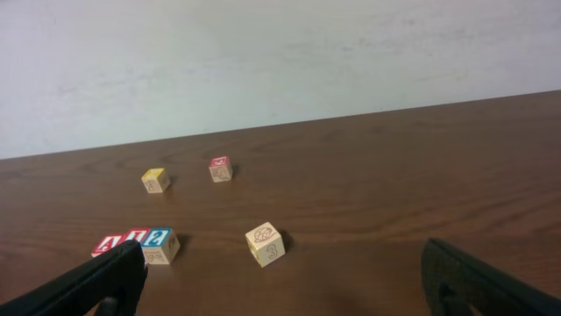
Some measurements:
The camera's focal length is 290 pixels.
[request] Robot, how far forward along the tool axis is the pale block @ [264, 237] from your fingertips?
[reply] approx. 16.8 cm
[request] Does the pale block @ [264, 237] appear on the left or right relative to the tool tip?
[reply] left
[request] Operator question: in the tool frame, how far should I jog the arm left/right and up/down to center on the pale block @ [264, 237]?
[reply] left: 1.6 cm, down: 13.2 cm
